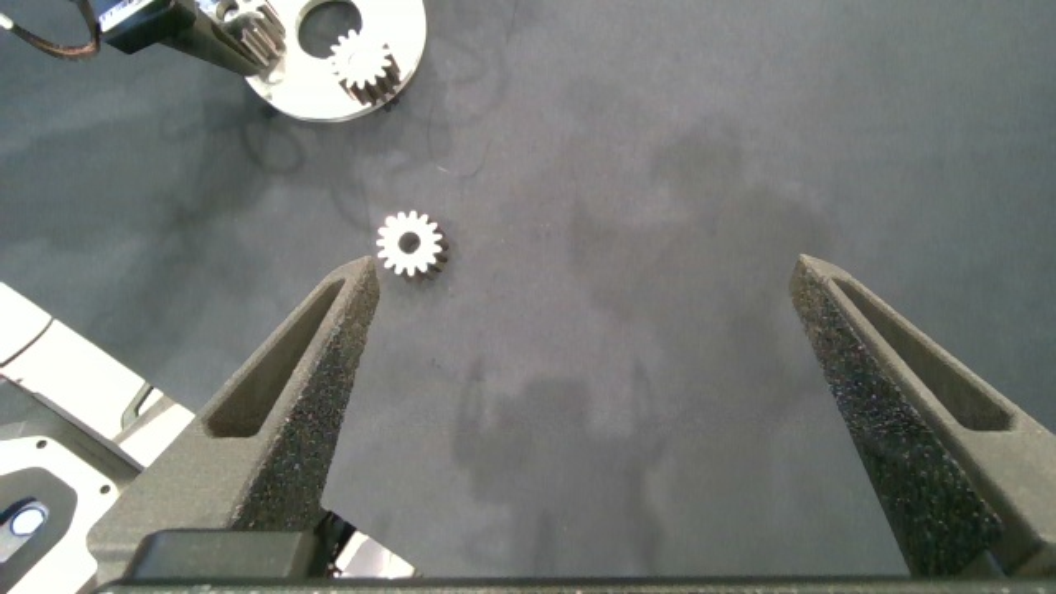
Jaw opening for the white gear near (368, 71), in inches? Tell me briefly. Close to 1.6 in.
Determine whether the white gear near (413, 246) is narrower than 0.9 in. No
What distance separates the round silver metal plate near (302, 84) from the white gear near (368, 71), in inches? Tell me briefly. Best guess: 2.2 in.
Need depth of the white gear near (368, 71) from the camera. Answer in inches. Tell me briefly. 14.0 in or so.
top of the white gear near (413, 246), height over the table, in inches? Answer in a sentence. It reaches 0.9 in.
